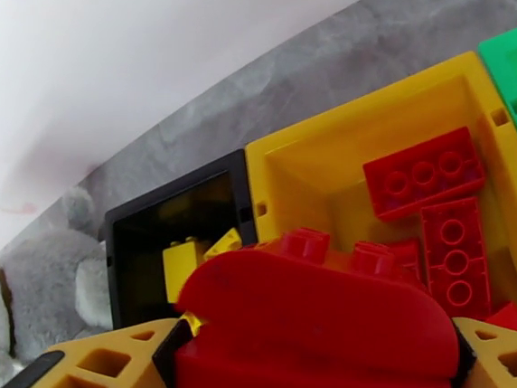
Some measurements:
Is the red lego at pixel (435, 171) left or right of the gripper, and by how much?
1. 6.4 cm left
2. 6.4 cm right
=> 2
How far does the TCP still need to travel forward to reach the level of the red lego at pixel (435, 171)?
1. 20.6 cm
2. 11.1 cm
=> 2
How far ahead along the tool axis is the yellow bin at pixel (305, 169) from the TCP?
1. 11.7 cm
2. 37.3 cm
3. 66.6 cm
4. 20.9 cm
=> 1
